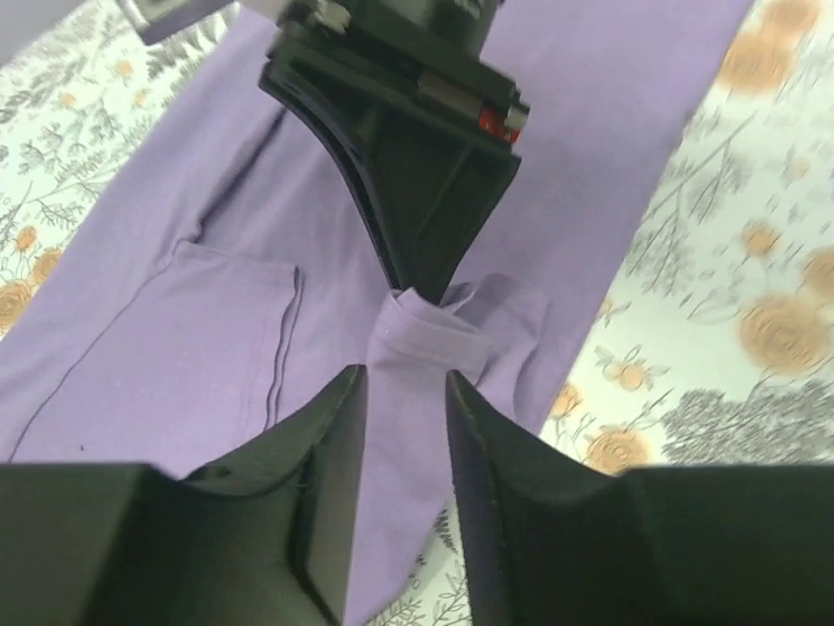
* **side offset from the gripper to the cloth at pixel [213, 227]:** 13 cm to the left
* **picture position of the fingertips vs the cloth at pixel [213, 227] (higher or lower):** lower
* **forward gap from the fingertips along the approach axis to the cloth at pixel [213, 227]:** 19 cm
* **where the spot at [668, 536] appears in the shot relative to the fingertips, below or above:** below
